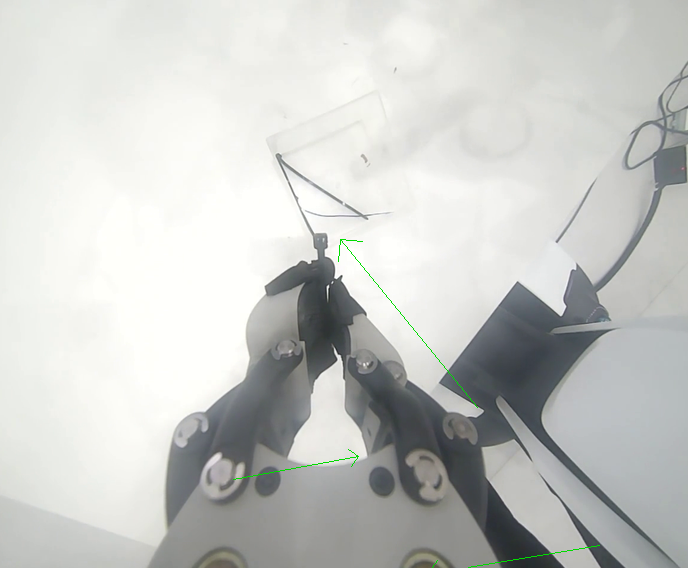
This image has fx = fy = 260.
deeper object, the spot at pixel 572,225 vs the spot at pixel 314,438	the spot at pixel 572,225
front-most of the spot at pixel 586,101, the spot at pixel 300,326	the spot at pixel 300,326
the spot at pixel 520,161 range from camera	0.28 metres
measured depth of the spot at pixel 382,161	0.25 metres
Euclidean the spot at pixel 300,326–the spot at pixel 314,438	0.25 metres
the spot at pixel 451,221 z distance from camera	0.28 metres
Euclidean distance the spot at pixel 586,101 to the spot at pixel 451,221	0.17 metres
